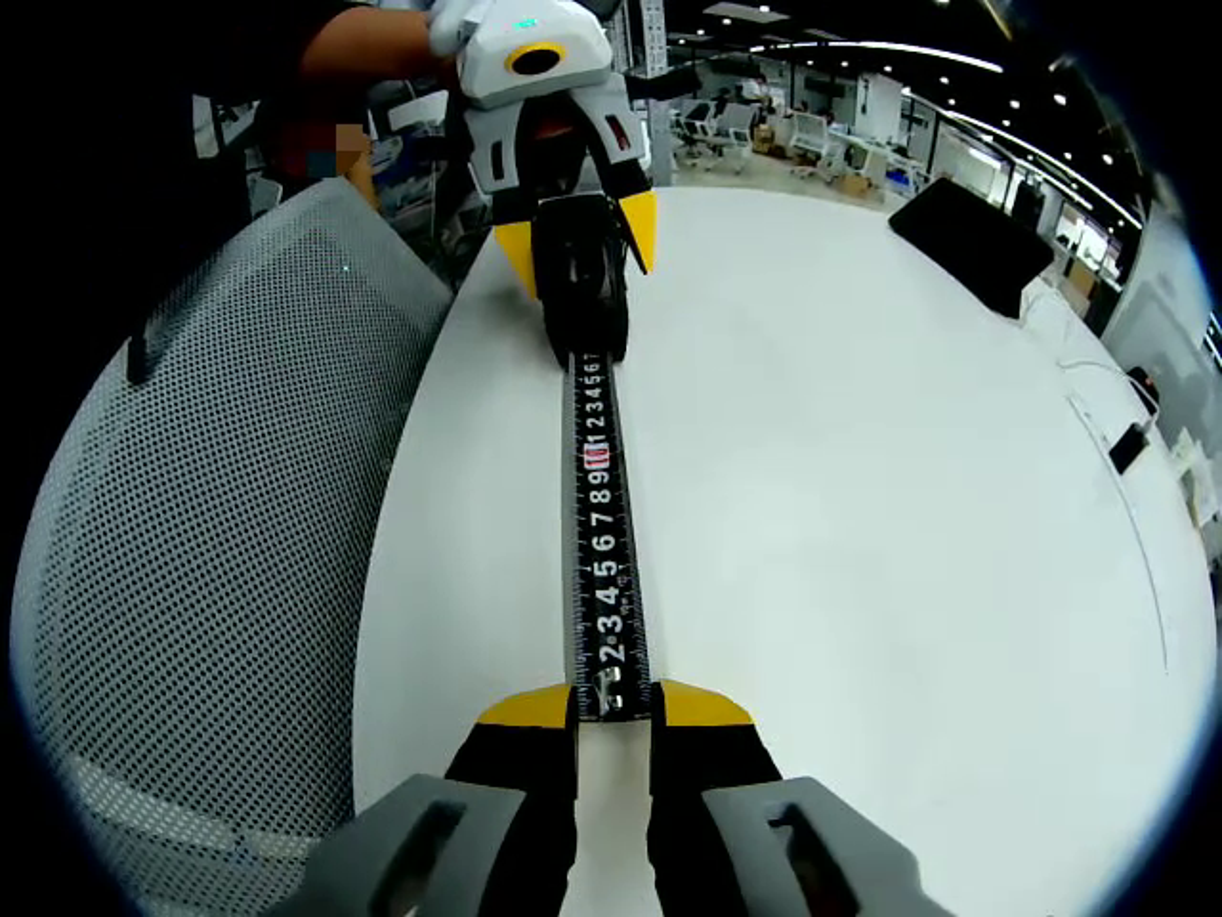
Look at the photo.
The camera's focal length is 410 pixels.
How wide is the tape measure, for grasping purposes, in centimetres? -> 2.2cm
